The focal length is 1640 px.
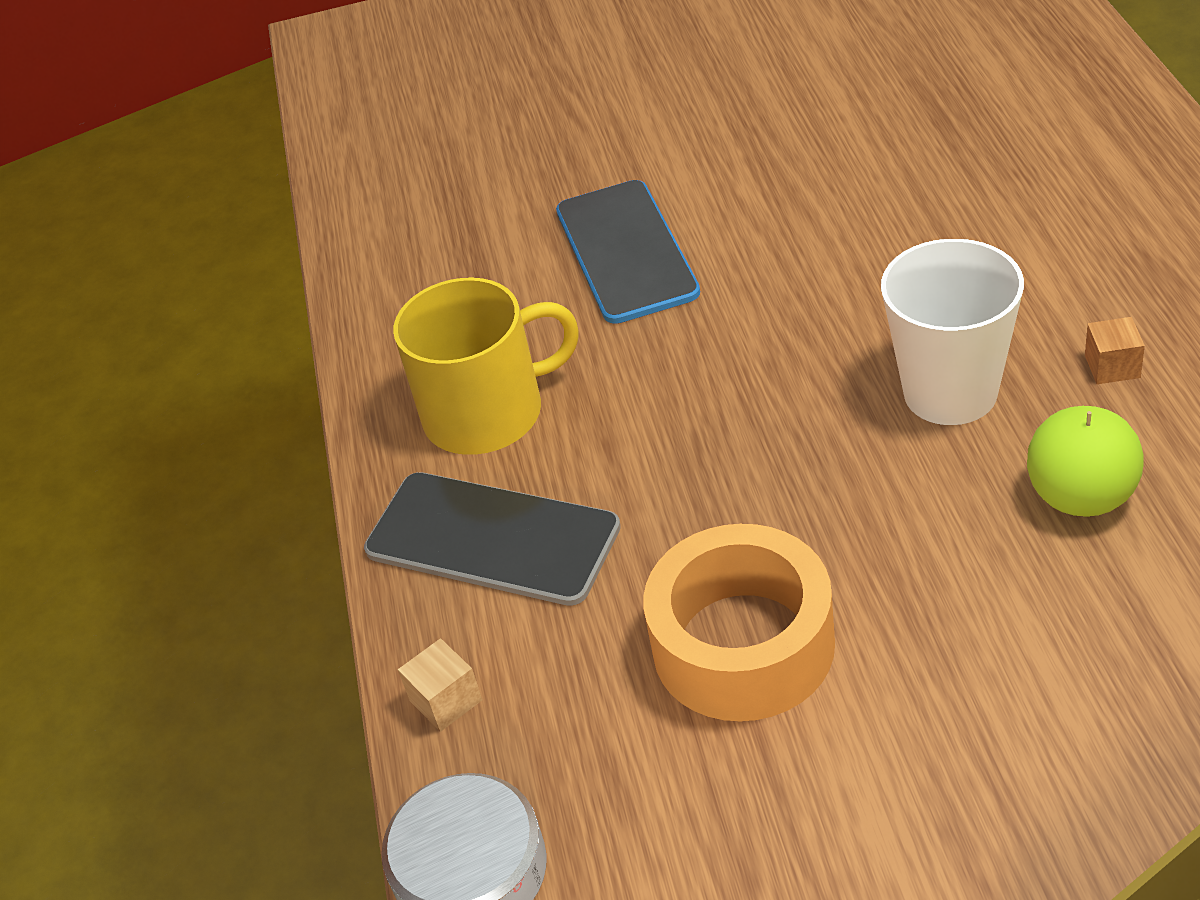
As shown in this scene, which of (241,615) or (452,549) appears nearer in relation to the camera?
(452,549)

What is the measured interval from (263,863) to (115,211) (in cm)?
146.2

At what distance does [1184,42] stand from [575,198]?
1991 mm

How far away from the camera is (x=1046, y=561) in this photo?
0.988 metres

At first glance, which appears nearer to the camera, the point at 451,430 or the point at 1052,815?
the point at 1052,815

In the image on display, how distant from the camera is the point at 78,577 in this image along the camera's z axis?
2.381 metres

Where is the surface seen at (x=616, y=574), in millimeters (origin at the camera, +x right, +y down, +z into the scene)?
(10, 78, 1029)

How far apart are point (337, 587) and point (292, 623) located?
8.1cm

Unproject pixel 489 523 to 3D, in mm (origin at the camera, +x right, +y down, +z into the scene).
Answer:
(-72, 48, 1063)

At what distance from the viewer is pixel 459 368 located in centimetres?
106.4

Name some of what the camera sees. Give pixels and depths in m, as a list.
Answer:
- cup [951, 296]: 1.082 m
- phone [627, 252]: 1.235 m

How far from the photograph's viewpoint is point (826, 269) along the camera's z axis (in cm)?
120.2

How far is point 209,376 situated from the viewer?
104.36 inches

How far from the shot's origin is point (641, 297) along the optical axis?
3.927 ft

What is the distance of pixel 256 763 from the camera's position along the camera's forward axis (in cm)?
210.7

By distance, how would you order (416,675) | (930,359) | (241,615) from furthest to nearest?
(241,615) > (930,359) > (416,675)

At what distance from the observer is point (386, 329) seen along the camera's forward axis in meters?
1.226

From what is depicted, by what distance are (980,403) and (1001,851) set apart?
317 mm
